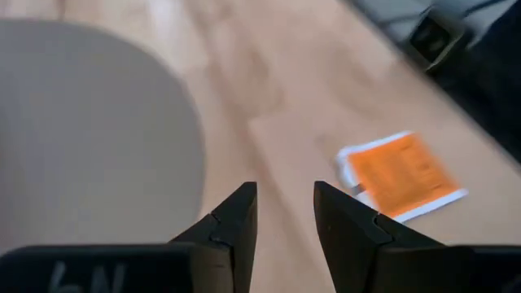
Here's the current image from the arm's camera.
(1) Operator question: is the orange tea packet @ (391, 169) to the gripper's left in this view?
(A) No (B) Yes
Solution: (A) No
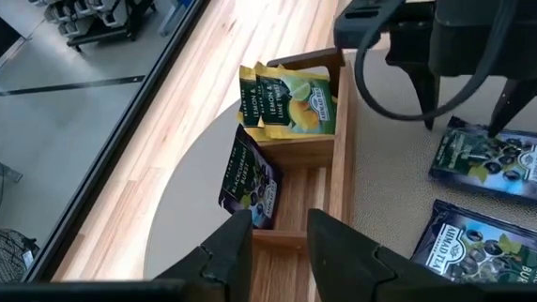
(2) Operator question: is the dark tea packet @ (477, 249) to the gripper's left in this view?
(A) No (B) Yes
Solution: (A) No
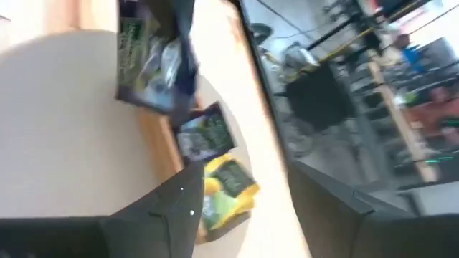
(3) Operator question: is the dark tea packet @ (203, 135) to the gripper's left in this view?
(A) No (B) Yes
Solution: (B) Yes
